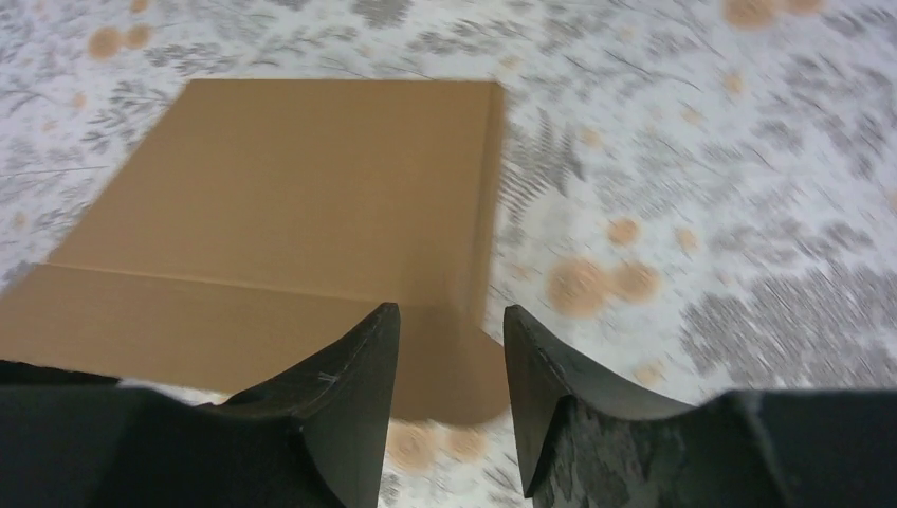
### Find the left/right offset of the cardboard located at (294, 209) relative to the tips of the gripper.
Left: 3.7 in.

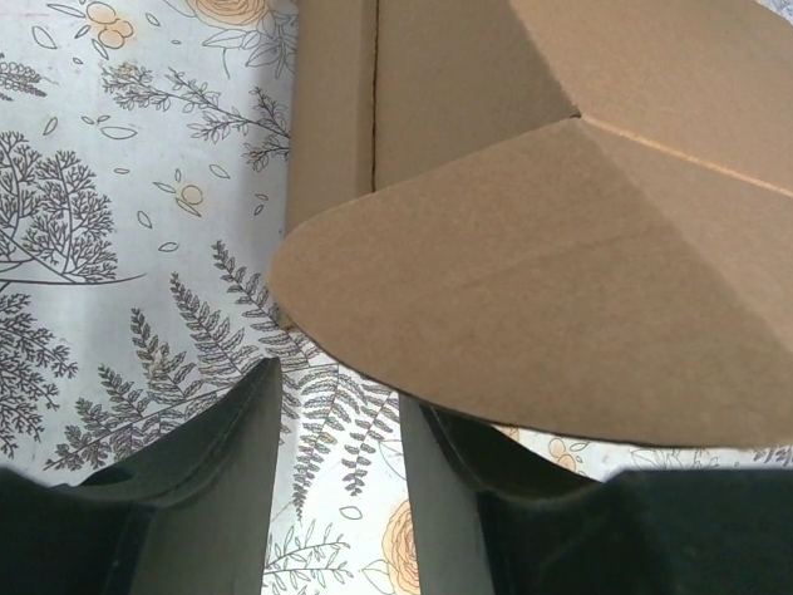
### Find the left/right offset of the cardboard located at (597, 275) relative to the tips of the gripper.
Right: 1.5 in.

